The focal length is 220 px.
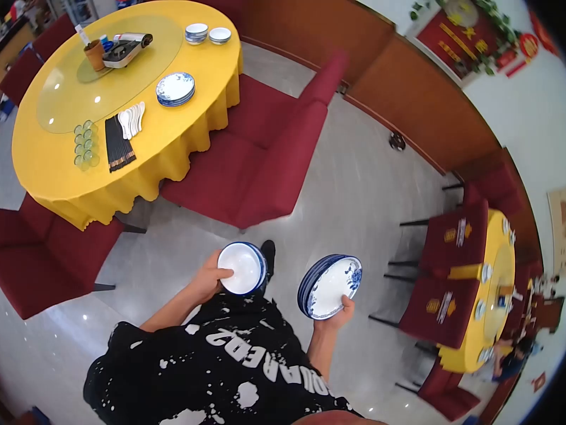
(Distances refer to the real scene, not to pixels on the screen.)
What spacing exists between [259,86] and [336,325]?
1236mm

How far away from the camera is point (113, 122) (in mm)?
643

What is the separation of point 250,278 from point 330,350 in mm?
272

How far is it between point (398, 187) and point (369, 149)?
1.504 ft

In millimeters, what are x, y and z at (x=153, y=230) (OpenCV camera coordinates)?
(-887, 126, 1316)

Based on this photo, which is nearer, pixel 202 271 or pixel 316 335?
pixel 202 271

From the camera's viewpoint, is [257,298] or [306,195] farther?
[306,195]

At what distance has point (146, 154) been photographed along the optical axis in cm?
67.0

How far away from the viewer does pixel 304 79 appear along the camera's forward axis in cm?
193.7

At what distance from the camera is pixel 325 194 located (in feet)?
5.48

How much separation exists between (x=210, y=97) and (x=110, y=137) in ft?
1.46

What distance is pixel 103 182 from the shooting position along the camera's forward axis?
23.88 inches

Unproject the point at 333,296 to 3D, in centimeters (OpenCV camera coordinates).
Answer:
(11.8, 19.1, 46.6)

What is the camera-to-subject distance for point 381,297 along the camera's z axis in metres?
1.67

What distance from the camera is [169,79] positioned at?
0.71m

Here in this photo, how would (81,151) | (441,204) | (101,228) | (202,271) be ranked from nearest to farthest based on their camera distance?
(202,271) < (81,151) < (101,228) < (441,204)

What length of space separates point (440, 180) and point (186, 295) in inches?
106.91

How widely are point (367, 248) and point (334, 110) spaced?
1.24m

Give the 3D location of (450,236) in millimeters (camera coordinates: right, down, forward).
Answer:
(1141, 163, 1146)

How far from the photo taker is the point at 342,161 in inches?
70.03

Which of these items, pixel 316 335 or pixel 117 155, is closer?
pixel 316 335

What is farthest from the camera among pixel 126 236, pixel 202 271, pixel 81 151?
pixel 126 236

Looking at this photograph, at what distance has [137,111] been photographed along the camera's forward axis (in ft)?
2.19
